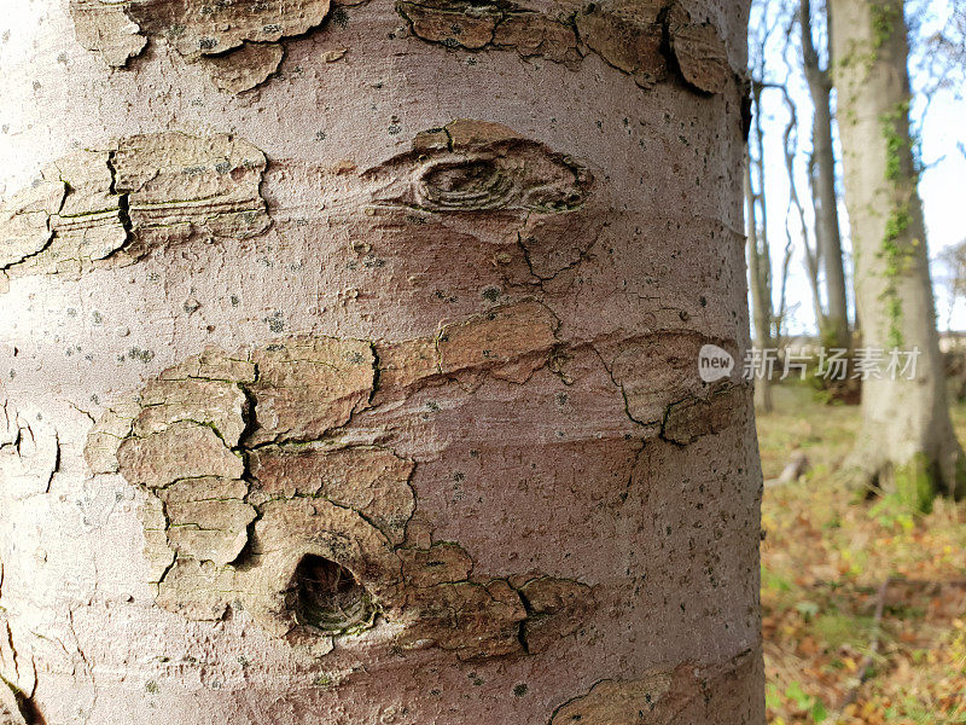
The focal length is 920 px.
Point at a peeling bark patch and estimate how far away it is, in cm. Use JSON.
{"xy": [320, 493], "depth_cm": 40.0}
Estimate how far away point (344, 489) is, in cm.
40.0
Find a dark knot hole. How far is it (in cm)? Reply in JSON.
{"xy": [330, 597], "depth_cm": 41.5}
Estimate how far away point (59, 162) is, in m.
0.418
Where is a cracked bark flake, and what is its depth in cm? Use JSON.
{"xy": [342, 481], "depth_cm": 40.0}
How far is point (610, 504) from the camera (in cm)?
43.0
